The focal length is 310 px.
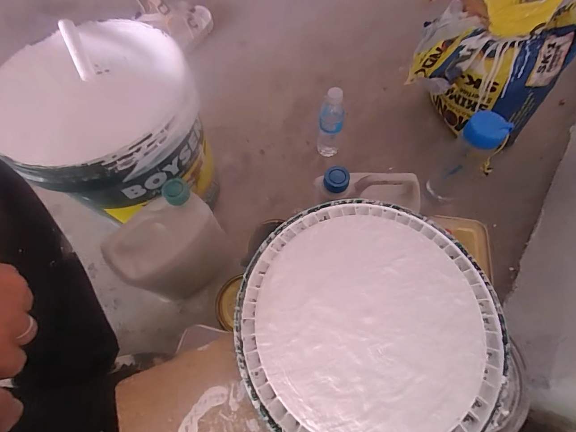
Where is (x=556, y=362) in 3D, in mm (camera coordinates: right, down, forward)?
(355, 193, 412)

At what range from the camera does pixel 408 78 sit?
2.848 ft

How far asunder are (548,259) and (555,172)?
309mm

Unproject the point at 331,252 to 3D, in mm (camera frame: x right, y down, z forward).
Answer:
(56, 47, 403)

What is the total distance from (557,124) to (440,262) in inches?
30.40

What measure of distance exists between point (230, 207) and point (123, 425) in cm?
47.6

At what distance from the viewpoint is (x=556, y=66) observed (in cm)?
63.1

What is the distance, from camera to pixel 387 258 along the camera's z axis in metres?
0.400

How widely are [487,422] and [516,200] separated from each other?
0.615 meters

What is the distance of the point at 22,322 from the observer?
0.719 feet

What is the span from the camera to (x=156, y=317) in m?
0.649

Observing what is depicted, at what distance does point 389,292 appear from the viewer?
0.383m

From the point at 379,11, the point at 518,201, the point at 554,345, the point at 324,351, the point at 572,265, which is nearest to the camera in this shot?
the point at 324,351

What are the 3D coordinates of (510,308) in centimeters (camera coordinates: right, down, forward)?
(43.7, 18.1, 61.2)

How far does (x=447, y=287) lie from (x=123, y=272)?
1.516ft

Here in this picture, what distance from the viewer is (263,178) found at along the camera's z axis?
2.590ft

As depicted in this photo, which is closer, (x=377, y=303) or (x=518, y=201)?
(x=377, y=303)

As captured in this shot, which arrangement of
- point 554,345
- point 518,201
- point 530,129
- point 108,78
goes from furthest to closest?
point 530,129 → point 518,201 → point 108,78 → point 554,345

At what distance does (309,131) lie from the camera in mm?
860

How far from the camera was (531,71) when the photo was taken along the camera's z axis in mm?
648

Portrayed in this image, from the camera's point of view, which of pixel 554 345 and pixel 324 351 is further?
pixel 554 345

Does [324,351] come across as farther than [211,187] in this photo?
No

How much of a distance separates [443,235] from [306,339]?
0.225m
